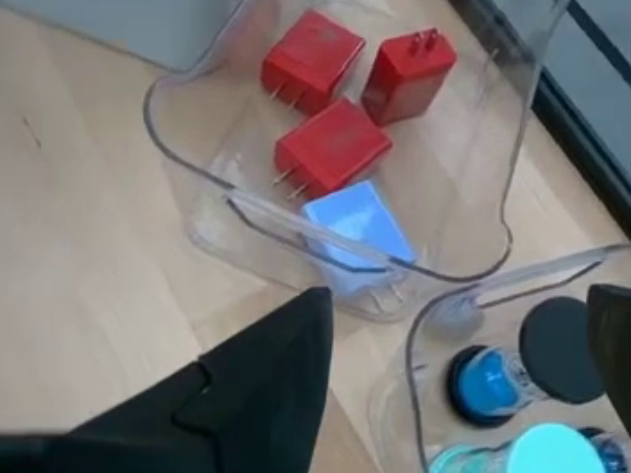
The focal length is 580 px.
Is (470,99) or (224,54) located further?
(470,99)

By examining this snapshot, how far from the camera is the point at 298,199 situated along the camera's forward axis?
0.362 meters

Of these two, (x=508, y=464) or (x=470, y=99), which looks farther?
(x=470, y=99)

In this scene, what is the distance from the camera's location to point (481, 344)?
0.336m

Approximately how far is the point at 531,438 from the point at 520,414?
0.113m

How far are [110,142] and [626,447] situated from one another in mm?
343

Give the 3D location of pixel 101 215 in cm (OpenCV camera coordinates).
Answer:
(-11.4, -1.2, 34.0)

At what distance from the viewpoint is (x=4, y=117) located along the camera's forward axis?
0.355m

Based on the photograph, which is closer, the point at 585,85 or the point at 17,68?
the point at 17,68

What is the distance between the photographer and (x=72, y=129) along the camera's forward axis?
0.359m

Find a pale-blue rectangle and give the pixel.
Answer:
[357, 226]

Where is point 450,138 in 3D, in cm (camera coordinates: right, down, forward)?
(9.6, -6.9, 40.2)

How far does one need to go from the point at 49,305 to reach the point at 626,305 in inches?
11.52

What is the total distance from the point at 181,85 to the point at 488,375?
0.255m

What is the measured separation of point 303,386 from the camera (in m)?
0.088

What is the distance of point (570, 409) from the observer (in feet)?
1.099

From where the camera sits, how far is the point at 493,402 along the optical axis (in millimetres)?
300

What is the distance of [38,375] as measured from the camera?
0.995 feet
